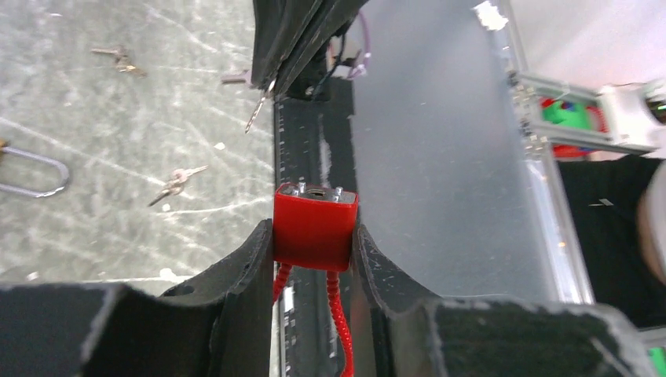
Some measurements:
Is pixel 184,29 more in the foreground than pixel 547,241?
yes
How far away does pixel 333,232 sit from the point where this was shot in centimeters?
13.2cm
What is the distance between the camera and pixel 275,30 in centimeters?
14.6cm
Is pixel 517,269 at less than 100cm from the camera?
yes
